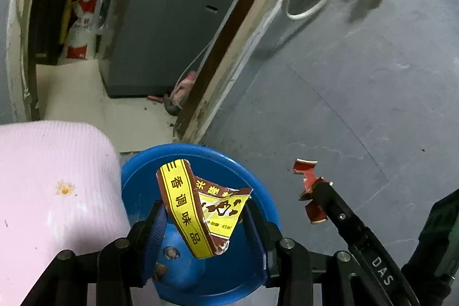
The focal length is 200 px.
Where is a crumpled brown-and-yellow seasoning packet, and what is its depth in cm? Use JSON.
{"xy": [202, 211], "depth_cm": 10.8}
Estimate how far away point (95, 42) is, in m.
1.09
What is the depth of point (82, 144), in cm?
16.8
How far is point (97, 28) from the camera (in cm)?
103.2
